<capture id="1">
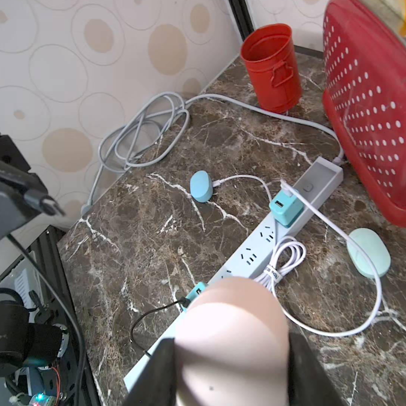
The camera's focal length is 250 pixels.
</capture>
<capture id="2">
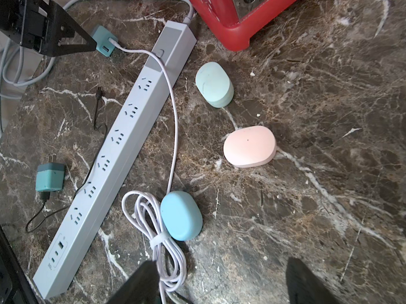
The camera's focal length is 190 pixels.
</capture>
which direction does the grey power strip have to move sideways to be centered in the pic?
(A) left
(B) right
(B)
